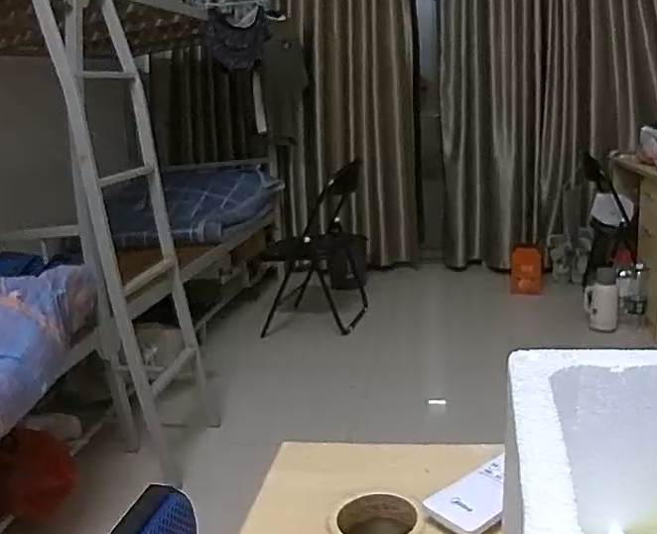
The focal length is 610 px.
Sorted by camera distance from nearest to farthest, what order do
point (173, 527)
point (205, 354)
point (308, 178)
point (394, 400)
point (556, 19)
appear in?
point (173, 527)
point (394, 400)
point (205, 354)
point (556, 19)
point (308, 178)

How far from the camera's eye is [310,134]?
141.18 inches

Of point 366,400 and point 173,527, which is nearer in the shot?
point 173,527

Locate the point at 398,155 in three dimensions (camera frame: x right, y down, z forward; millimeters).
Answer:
(395, -651, 3512)

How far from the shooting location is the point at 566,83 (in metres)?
3.170

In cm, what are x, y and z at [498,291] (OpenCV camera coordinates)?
(89.6, 12.6, 314.3)

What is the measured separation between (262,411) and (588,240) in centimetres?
190.7

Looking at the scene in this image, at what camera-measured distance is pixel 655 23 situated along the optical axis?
2973mm

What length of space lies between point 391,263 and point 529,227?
847 mm

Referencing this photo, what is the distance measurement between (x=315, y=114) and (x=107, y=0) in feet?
6.340

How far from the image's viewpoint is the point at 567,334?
8.279 ft

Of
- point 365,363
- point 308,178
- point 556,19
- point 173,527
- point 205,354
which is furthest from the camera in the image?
point 308,178

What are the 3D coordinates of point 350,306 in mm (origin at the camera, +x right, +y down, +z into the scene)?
(113, 200, 3121)

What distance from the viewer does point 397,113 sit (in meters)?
3.458

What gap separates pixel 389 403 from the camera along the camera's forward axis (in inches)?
82.29

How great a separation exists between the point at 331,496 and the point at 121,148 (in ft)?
11.238

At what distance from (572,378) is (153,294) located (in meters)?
1.782

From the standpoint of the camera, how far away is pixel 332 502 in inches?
17.05

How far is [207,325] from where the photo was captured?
9.830 ft

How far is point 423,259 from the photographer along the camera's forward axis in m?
3.801

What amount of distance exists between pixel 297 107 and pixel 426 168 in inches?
34.37

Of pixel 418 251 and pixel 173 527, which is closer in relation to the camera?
pixel 173 527

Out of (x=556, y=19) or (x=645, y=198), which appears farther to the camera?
(x=556, y=19)
